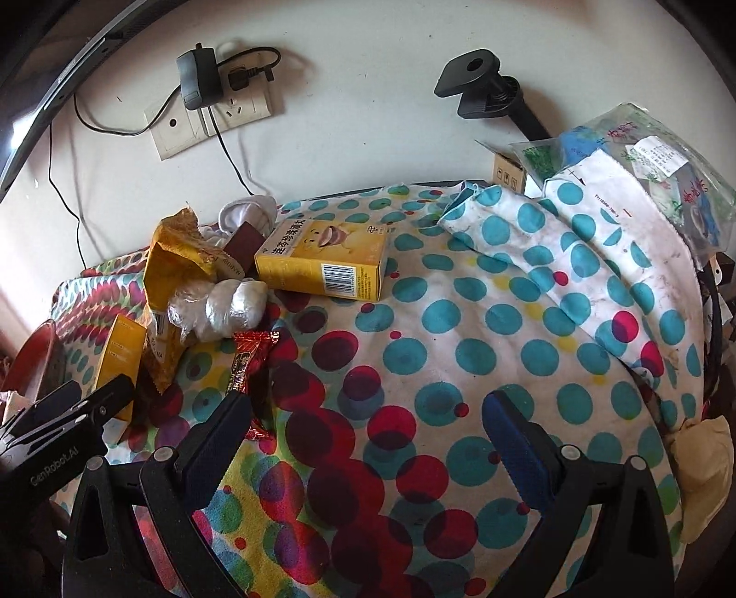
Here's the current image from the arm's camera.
Depth to point (506, 521), please.
8.8 centimeters
Depth to point (328, 552), please.
8.5 centimeters
Depth to point (320, 491), please.
10.4 centimeters
Depth to point (209, 279), please.
17.7 centimeters
Depth to point (430, 372), please.
14.8 centimeters
